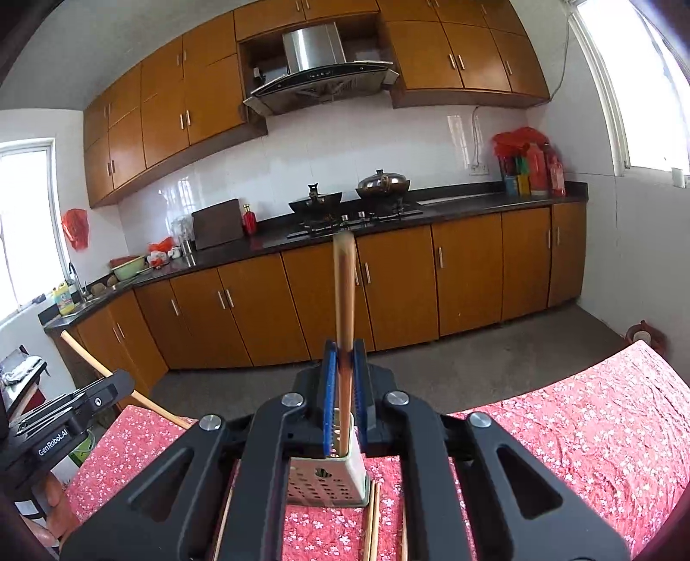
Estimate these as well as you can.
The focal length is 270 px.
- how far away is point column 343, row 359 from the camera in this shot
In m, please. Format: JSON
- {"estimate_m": 0.11}
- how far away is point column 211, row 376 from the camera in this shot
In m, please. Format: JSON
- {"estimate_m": 1.61}
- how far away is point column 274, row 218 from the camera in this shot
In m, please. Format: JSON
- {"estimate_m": 1.83}
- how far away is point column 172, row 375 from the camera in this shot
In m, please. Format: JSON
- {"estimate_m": 1.64}
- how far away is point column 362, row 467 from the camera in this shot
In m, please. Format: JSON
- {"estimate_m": 0.25}
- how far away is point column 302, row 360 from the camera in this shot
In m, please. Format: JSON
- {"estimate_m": 1.56}
